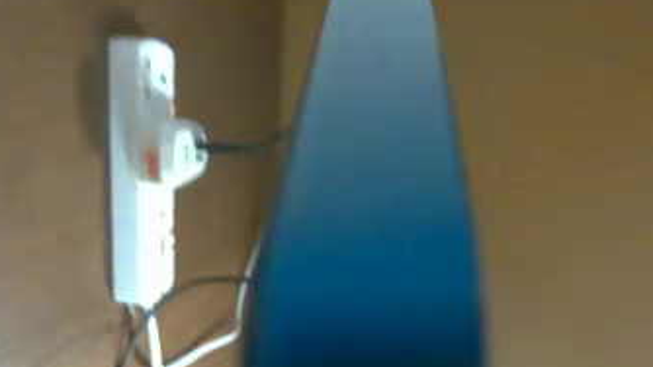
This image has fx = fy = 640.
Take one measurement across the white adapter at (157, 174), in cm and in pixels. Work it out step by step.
Real size ≈ 20.5 cm
Edge pixels: (155, 39), (160, 294)
Size in pixels = sqrt((160 - 155)^2 + (294 - 39)^2) = 255 px
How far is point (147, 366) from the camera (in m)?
0.572
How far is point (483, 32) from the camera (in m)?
0.768
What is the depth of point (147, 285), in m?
0.515
